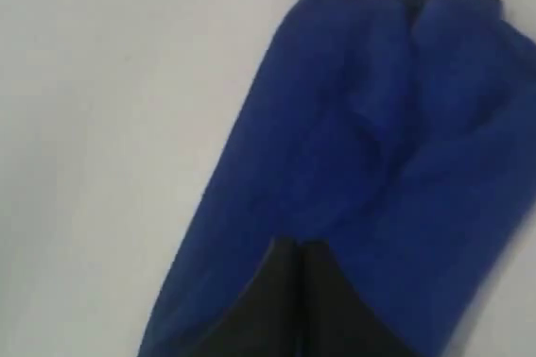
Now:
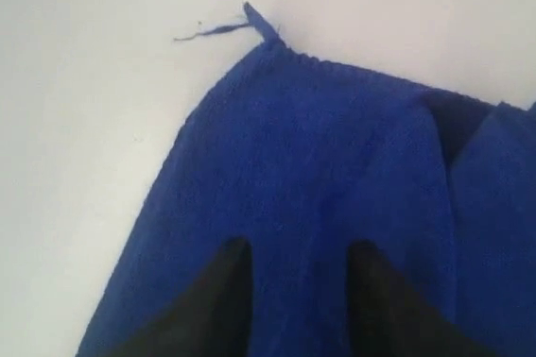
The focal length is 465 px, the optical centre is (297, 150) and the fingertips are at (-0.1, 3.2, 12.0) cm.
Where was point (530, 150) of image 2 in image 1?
[449, 10]
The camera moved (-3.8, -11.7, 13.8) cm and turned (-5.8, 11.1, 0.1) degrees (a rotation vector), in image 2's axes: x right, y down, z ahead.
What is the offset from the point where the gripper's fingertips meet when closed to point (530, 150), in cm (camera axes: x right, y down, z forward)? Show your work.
Same point in image 1: (449, 10)
Lens distortion: small
With the camera's turn undone = (449, 10) rotated by (5.8, -11.1, -0.1) degrees = (357, -36)
Disparity in y = -36 - 150 = -186 px
Pixels from centre = -36 - 150 = -186 px
Depth = (focal length * move down - pixels from centre * move ahead) / disparity = (465 * (-11.7) - (-186) * 13.8) / (-186) = (-5440.5 - (-2566.8)) / (-186) = -2873.7 / (-186) = 15.4 cm
Right of the camera = (x - centre x) * depth / focal length = (530 - 297) * 15.4 / 465 = 7.7 cm
Down from the camera = (y - centre y) * depth / focal length = (150 - 150) * 15.4 / 465 = 0.0 cm
From the fingertips = (right, down, depth) - fingertips = (7.7, 0.0, 15.4) - (-0.1, 3.2, 12.0) = (7.8, -3.2, 3.4) cm
Would closing now pinch that exact spot? no
